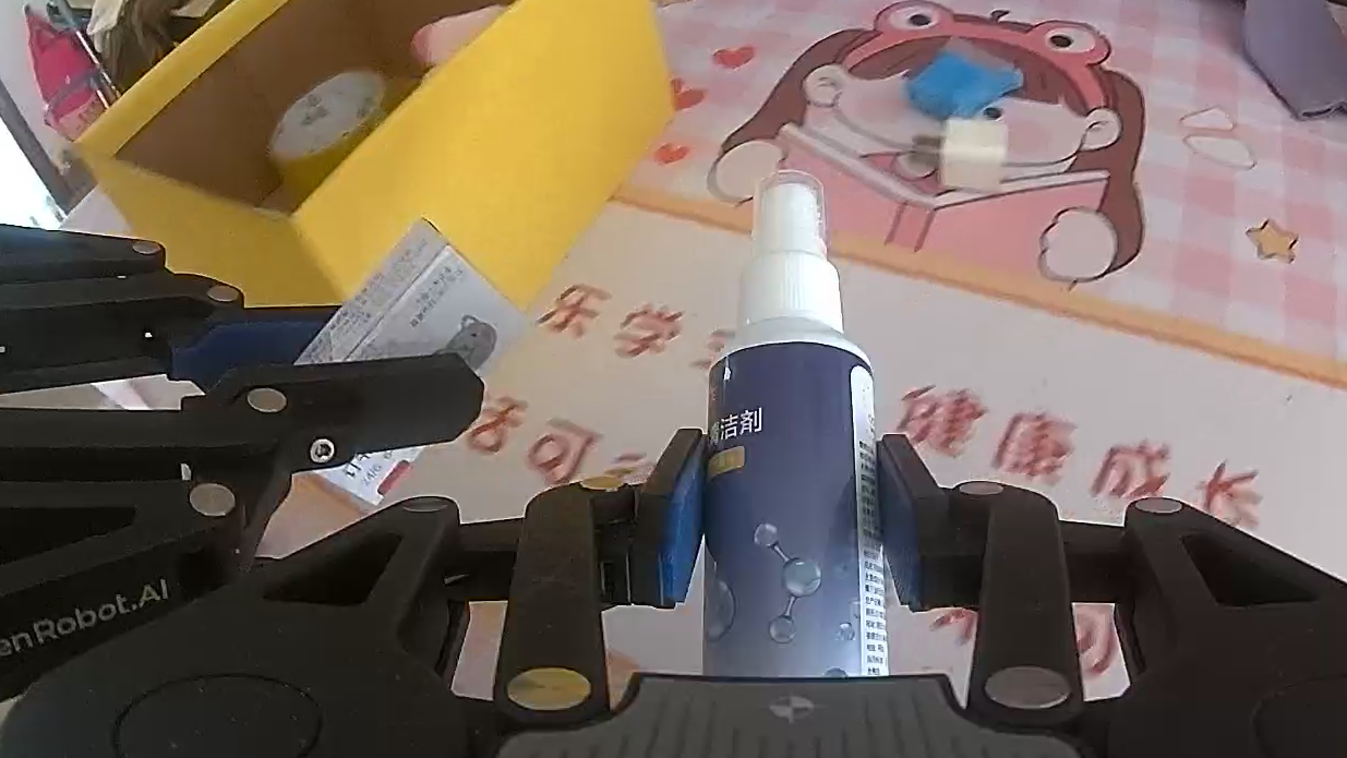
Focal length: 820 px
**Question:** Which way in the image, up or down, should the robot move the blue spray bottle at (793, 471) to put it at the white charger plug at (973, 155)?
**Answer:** Up

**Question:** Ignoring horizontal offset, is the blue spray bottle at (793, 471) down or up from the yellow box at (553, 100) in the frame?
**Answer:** Down

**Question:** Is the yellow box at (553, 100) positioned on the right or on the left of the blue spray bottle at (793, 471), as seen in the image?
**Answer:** Left

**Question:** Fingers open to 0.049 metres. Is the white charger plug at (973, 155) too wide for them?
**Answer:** No

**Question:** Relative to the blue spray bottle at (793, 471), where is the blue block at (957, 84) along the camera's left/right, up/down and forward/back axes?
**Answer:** Right: 0.086 metres / up: 0.124 metres / forward: 0.279 metres

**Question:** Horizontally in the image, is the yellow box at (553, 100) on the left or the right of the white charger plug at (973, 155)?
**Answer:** Left

